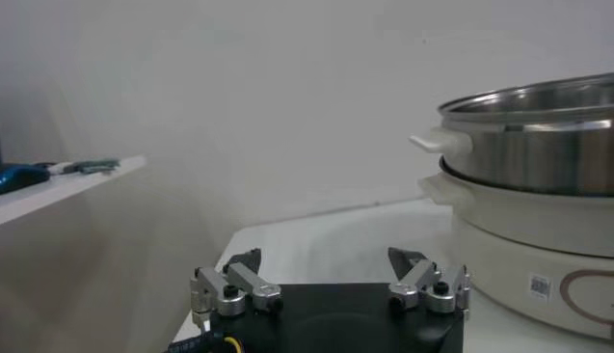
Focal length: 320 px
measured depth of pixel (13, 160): 27.3 inches.
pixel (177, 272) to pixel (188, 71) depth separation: 5.0 inches.
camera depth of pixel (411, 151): 26.6 inches.
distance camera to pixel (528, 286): 11.7 inches.
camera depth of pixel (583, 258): 10.3 inches.
